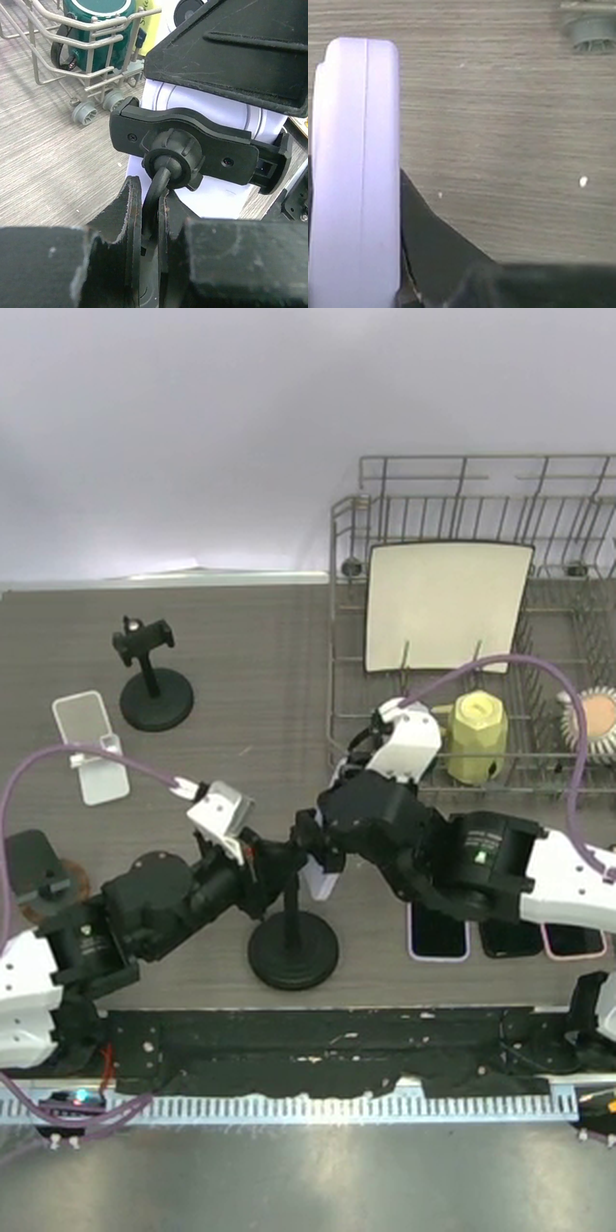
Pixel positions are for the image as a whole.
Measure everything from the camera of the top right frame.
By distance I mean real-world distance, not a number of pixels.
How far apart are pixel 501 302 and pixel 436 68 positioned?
0.322m

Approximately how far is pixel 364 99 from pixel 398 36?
27.6 centimetres

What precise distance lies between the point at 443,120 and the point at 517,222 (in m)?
0.072

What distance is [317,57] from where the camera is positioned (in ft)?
1.236

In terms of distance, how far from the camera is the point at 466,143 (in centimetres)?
35.0

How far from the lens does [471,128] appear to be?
34.9 cm

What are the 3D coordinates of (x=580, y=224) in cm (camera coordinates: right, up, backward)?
(6.2, -3.7, -33.2)

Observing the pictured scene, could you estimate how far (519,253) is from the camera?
33.8cm

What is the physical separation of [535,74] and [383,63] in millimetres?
250

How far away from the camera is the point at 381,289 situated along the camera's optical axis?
8.7 centimetres

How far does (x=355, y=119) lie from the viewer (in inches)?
3.77

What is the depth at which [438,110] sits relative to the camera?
35.5 centimetres

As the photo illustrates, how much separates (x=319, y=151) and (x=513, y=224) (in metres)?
0.255

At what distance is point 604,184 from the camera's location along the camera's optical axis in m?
0.331

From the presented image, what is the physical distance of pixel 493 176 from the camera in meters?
0.344

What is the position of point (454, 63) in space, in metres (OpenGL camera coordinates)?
(-0.005, 0.054, -0.355)

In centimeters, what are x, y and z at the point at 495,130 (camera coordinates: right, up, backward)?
(1.8, 1.4, -34.6)
